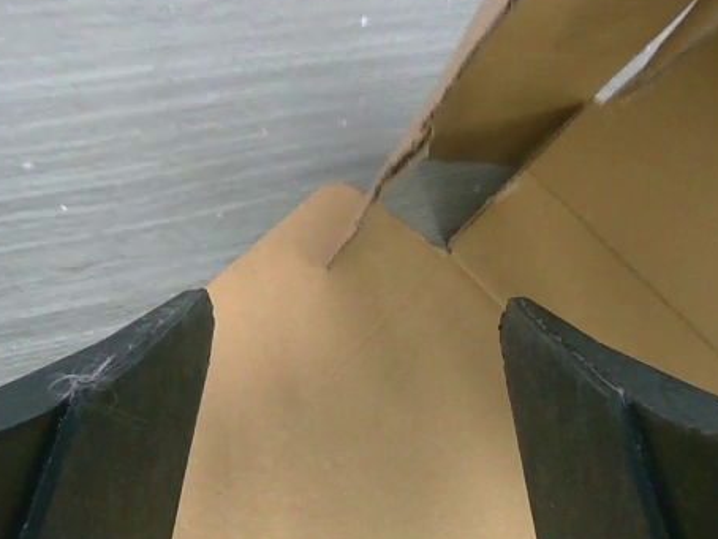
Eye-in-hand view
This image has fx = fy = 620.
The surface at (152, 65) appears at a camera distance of 257 millimeters.
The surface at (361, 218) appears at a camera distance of 257 millimeters.
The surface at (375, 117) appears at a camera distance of 273 millimeters.
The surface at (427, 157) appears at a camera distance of 269 millimeters.
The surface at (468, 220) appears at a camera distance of 268 millimeters.
